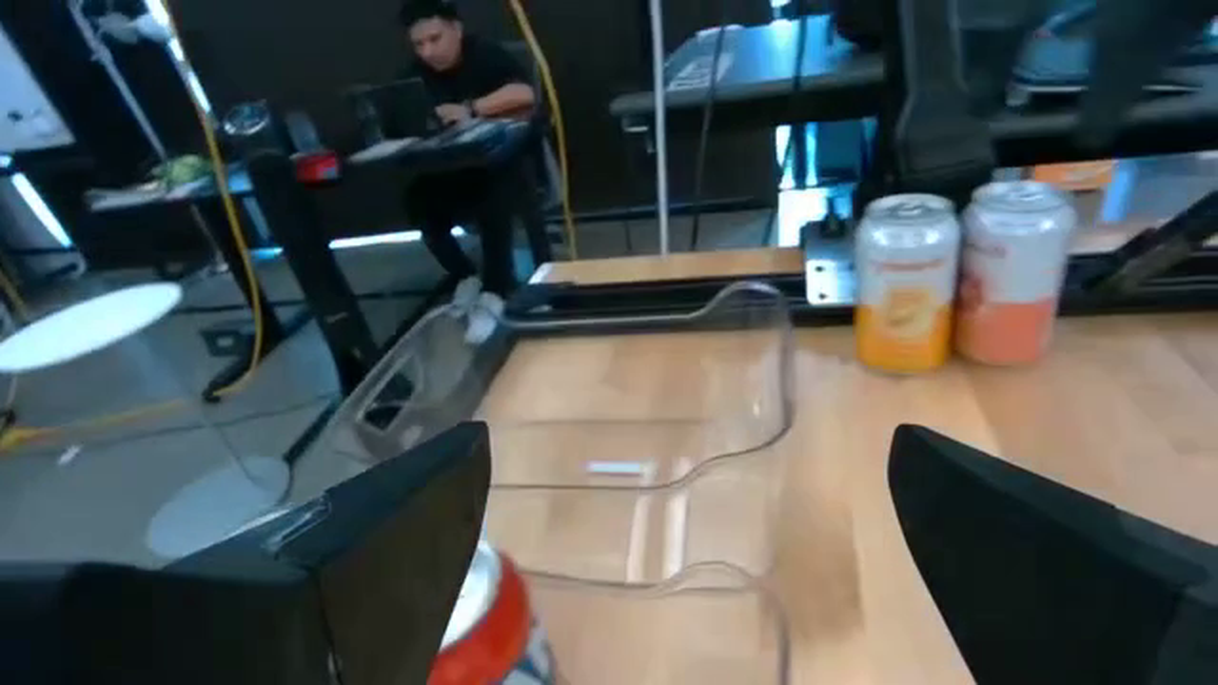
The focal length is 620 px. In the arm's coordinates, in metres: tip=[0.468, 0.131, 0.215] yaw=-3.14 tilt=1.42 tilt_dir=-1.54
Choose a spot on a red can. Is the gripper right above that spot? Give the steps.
Red can: at (491, 628)
Spot straight below the gripper: below the image
Error right in the image ≈ -0.071 m
Error up in the image ≈ 0.046 m
Image right, in the arm's axes = (cos(yaw), sin(yaw)) = (cos(-3.14), sin(-3.14)) = (-1.000, -0.002)
Image up, in the arm's axes = (-sin(yaw), cos(yaw)) = (0.002, -1.000)
Move = error right × image right + error up × image up = -0.071 × (-1.000, -0.002) + 0.046 × (0.002, -1.000) = (0.071, -0.046) m
Target = tip + move = (0.468, 0.131) + (0.071, -0.046) = (0.539, 0.085) m
Distance to move = √(0.071² + (-0.046)²) = 0.085 m
Lined up (within 0.02 m)? 0.085 ≥ 0.02, so no
